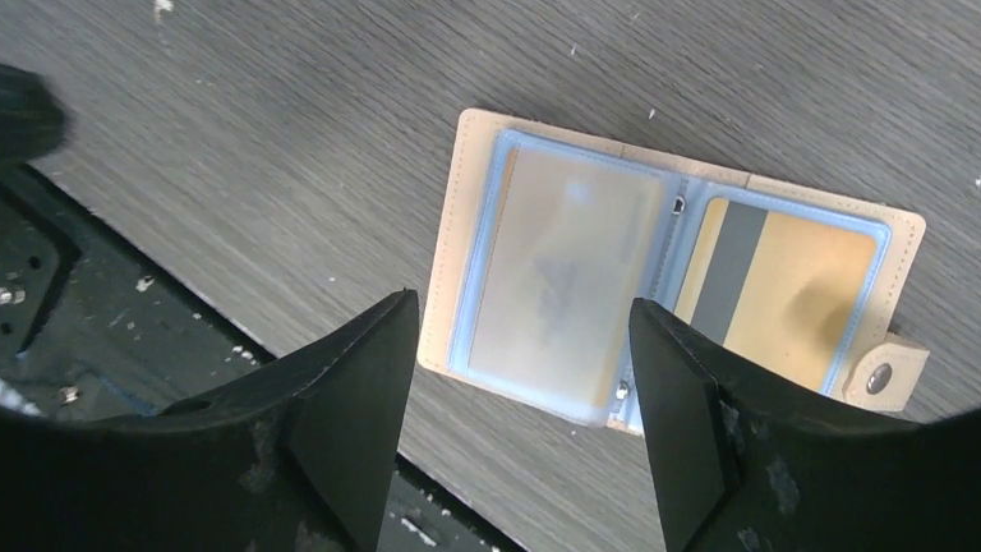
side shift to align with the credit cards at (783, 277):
Right by 88 millimeters.
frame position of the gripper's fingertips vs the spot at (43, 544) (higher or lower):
Higher.
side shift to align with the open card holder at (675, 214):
Right by 52 millimeters.
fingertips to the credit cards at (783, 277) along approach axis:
27 millimeters.
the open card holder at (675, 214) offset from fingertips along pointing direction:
45 millimeters.
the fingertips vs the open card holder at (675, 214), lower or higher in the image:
Lower.
